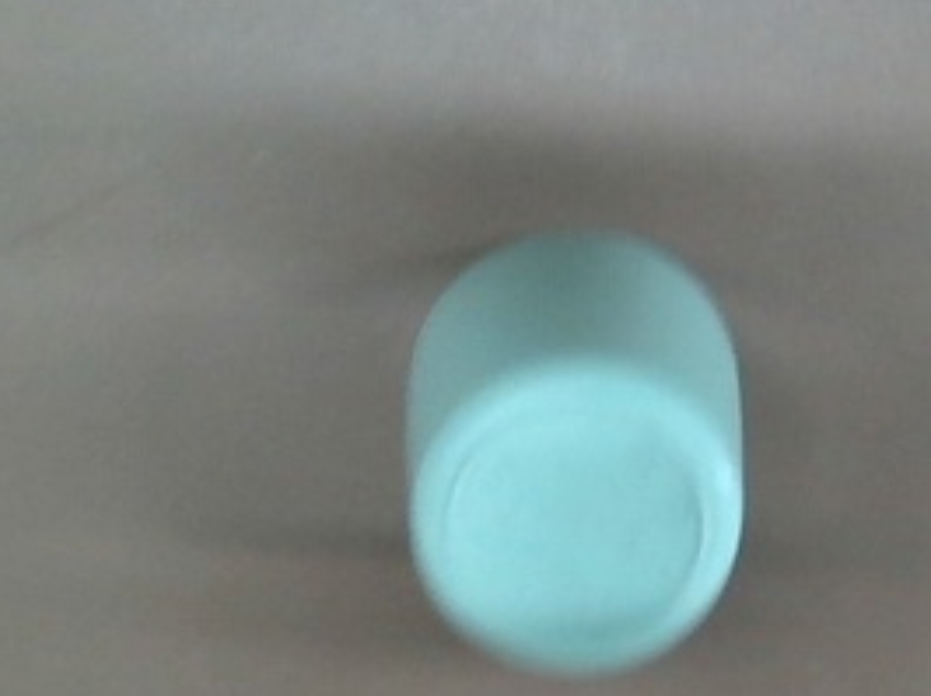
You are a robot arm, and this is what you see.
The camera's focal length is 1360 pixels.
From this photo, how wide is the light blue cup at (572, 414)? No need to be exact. I'd put it at 6 centimetres.
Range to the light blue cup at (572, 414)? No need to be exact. It's 23 centimetres away.
